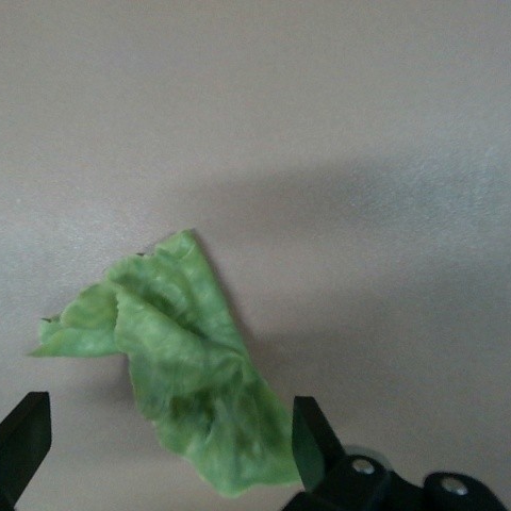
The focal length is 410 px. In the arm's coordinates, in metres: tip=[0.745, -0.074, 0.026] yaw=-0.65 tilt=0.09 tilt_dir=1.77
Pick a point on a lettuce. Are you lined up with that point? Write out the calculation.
Lettuce: pixel (174, 363)
Going straight down, the gripper lands at: (174, 407)
Offset right in the image ≈ 0.000 m
Offset up in the image ≈ 0.020 m
Image right, in the arm's axes = (cos(yaw), sin(yaw)) = (cos(-0.65), sin(-0.65)) = (0.796, -0.605)
Image up, in the arm's axes = (-sin(yaw), cos(yaw)) = (0.605, 0.796)
Move = offset right * image right + offset up * image up = 0.000 * (0.796, -0.605) + 0.020 * (0.605, 0.796) = (0.012, 0.016) m
New position = tip + move = (0.745, -0.074) + (0.012, 0.016) = (0.757, -0.058) m
Distance to move = sqrt(0.012^2 + 0.016^2) = 0.02000 m
Lined up (within 0.02 m)? 0.02000 >= 0.02, so no
